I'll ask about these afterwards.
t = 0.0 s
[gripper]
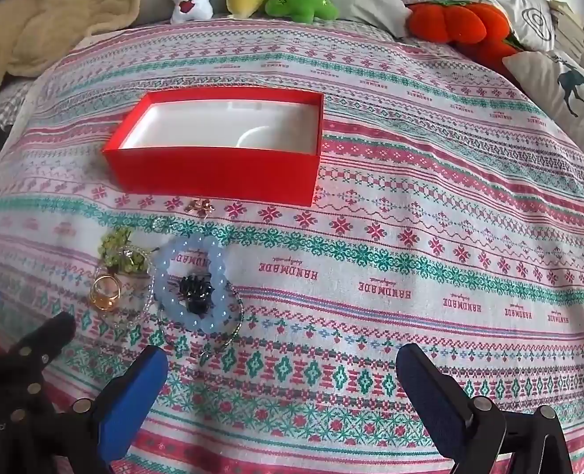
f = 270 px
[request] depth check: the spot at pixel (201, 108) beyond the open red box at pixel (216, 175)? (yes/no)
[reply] yes
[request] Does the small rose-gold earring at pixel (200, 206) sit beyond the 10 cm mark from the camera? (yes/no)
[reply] yes
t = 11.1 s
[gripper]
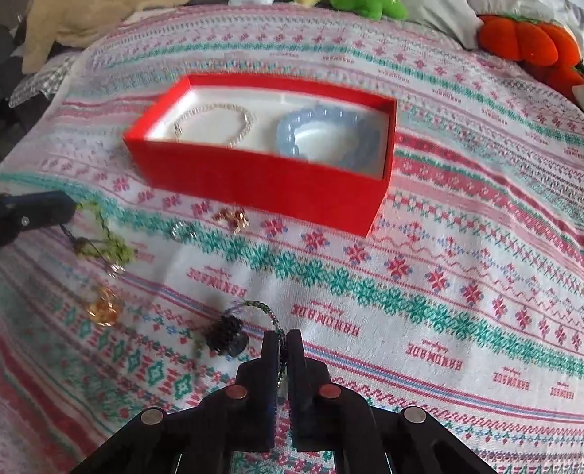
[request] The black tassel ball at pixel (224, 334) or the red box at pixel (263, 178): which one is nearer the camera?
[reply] the black tassel ball
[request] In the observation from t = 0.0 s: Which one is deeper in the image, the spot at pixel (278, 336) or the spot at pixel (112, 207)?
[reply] The spot at pixel (112, 207) is the farther one.
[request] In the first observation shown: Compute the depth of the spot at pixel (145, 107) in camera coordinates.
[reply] Approximately 22.7 cm.
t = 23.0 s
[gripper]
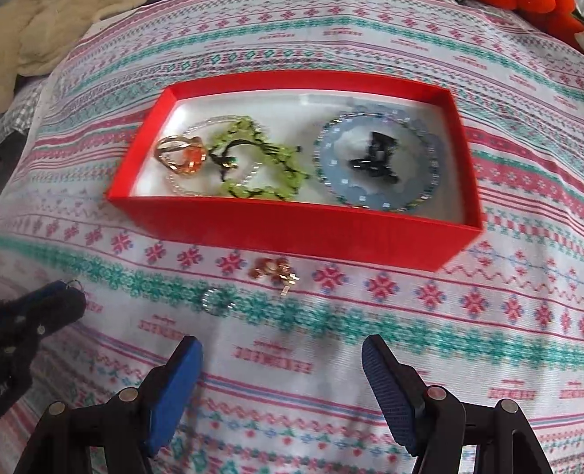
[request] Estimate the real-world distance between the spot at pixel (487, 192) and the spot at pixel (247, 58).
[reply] Approximately 22.5 cm.
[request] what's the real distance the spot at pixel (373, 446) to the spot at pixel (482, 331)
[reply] Around 8.6 cm.
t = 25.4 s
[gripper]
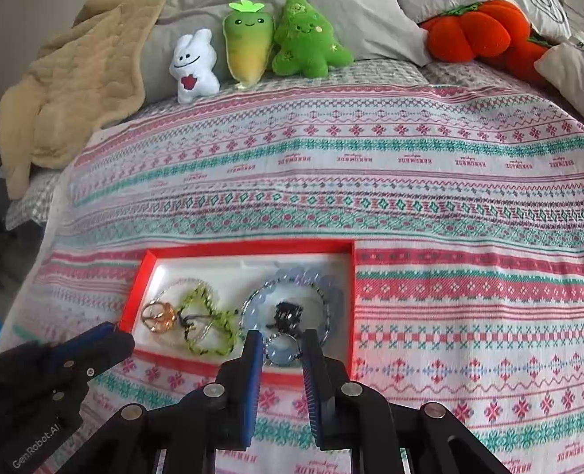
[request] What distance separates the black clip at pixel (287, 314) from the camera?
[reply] Roughly 16.5 cm from the viewpoint.
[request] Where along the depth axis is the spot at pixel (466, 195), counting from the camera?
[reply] The camera is 25.0 cm from the spot at pixel (466, 195).
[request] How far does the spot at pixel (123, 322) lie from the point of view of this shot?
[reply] 18.2 cm.
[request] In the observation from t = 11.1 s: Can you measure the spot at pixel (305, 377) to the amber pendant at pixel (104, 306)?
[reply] Straight line: 14.9 cm.
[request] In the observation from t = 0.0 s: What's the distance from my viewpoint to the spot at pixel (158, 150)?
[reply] Maybe 18.1 cm.
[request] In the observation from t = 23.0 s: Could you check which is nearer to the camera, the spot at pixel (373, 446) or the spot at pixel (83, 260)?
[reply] The nearer one is the spot at pixel (373, 446).
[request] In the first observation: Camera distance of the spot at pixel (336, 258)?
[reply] Looks like 19.9 cm.
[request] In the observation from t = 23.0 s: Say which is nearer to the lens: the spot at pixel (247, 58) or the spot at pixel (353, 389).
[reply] the spot at pixel (353, 389)
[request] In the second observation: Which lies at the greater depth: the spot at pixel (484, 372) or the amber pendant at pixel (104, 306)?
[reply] It would be the amber pendant at pixel (104, 306).
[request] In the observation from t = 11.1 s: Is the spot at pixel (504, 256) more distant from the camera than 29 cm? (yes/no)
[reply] no
